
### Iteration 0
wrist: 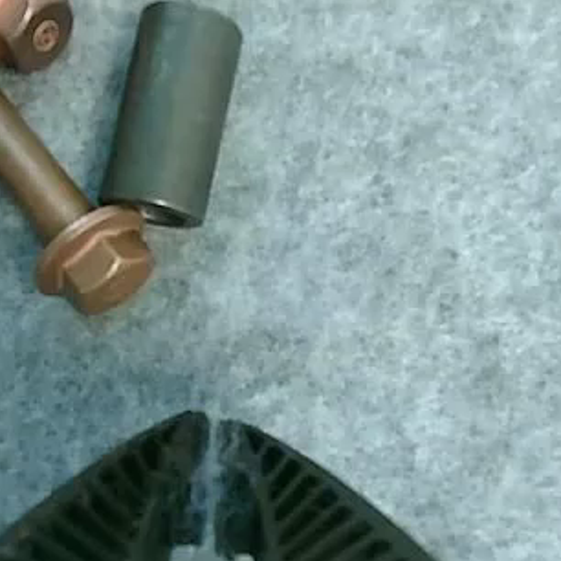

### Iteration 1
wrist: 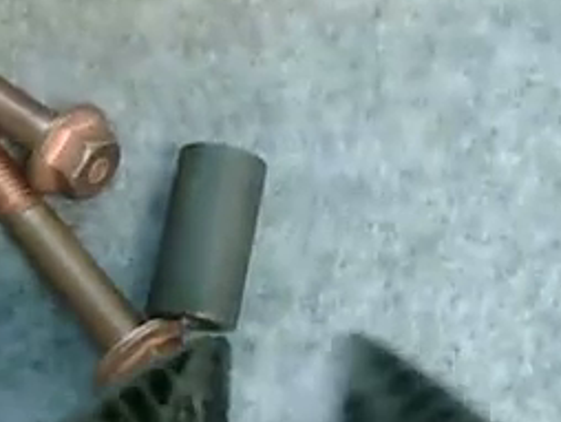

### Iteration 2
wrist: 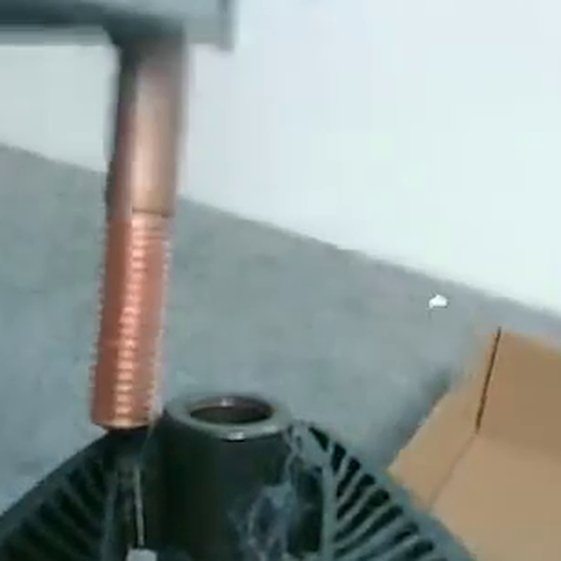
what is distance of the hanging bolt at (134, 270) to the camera 115mm
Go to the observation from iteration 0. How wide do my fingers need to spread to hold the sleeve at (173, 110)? 17mm
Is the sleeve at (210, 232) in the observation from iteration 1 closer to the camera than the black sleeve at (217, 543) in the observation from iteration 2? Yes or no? no
